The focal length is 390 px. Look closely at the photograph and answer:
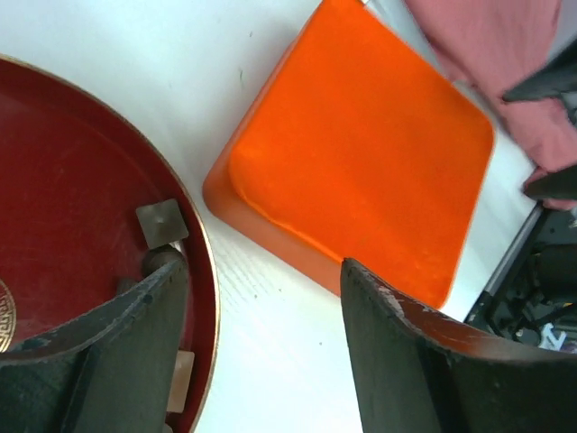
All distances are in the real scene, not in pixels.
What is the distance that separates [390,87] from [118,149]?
0.200 m

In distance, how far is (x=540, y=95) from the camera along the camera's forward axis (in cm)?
23.1

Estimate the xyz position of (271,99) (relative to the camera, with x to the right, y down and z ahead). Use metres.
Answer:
(-0.011, -0.074, 0.247)

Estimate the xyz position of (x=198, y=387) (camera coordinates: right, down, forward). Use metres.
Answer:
(-0.056, 0.106, 0.239)

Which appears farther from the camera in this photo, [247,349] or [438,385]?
[247,349]

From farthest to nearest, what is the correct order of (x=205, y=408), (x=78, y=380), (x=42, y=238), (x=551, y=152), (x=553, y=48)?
1. (x=553, y=48)
2. (x=551, y=152)
3. (x=205, y=408)
4. (x=42, y=238)
5. (x=78, y=380)

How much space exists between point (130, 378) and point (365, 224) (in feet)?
0.660

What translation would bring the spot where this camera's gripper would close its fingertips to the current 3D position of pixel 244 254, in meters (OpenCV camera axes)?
(-0.023, 0.009, 0.140)

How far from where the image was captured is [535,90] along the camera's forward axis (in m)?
0.232

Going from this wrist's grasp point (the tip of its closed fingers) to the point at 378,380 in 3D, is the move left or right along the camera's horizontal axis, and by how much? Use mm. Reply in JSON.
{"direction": "right", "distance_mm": 33}

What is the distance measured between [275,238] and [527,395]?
0.213 metres

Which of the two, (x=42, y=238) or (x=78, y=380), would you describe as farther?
(x=42, y=238)

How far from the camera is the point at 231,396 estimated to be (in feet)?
0.885

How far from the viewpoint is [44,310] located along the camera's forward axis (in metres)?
0.220

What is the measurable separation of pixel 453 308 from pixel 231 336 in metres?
0.226

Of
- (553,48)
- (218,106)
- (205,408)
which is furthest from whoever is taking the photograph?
(553,48)

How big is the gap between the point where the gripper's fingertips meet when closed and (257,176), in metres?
0.096

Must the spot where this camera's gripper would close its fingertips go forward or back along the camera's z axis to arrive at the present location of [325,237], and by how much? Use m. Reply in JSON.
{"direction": "forward", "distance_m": 0.100}

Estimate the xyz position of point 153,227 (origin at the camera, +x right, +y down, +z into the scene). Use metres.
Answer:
(-0.085, 0.007, 0.240)

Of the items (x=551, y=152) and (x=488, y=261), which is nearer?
(x=488, y=261)

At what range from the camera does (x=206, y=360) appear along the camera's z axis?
0.242m

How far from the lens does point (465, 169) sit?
0.313 metres

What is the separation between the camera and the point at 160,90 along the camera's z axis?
0.276 metres

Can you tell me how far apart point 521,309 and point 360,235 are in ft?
0.858

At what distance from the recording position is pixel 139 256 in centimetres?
25.0

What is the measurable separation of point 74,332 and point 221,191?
0.548 ft

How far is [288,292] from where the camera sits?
11.90 inches
